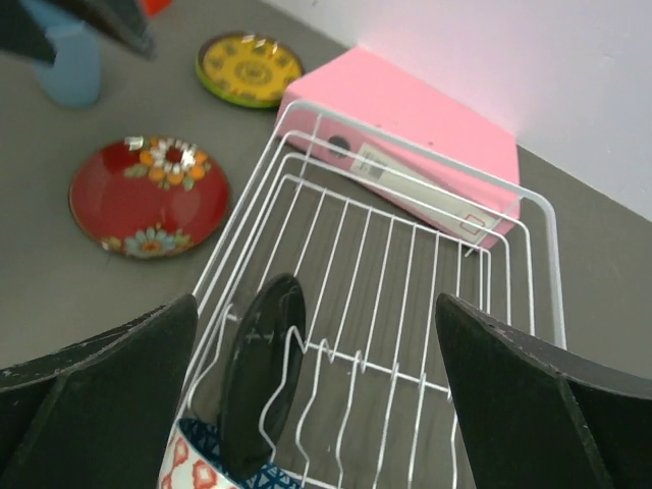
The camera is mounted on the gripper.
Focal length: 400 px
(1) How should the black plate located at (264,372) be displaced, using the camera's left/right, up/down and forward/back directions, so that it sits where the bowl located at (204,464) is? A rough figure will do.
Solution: 2 cm to the left; 3 cm down; 6 cm back
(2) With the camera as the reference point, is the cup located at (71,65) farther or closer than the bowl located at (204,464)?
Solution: farther
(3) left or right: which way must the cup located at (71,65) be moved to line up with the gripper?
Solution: right
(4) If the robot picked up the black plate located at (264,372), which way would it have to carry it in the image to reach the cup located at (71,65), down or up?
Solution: up
